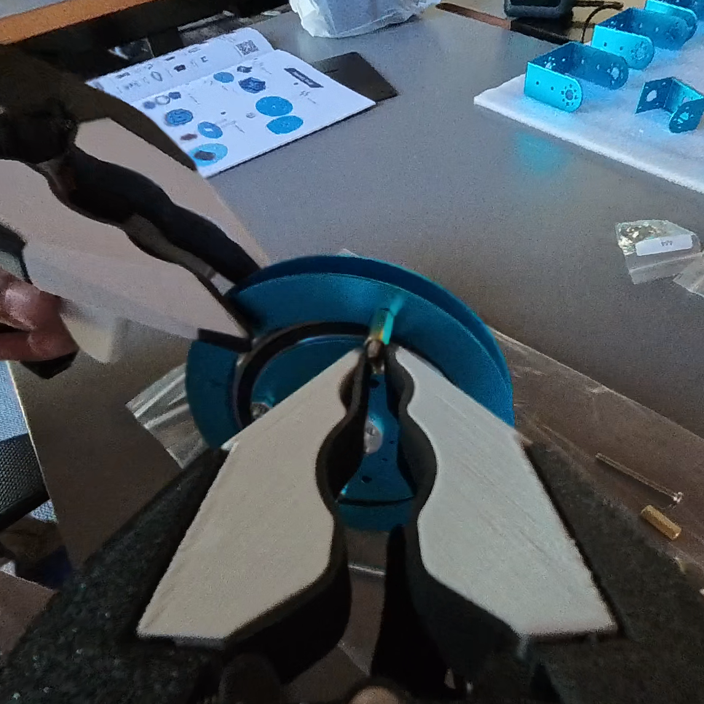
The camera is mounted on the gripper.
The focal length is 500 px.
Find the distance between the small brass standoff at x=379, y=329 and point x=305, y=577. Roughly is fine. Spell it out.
Three inches
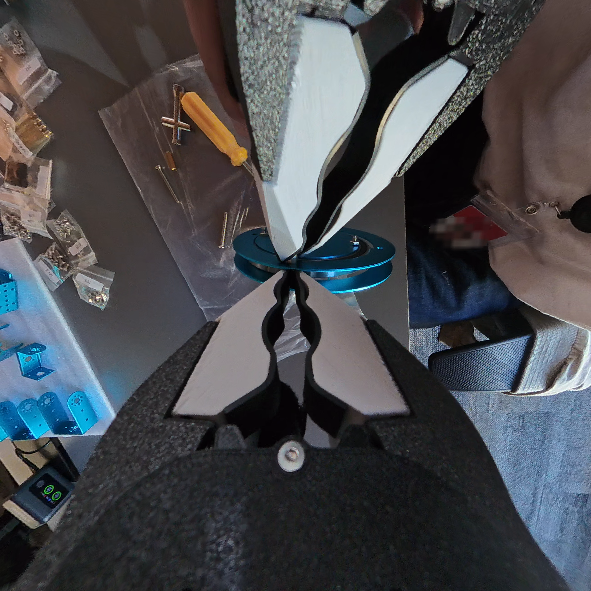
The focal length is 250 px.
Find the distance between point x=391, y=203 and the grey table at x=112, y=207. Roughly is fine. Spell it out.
Twelve inches
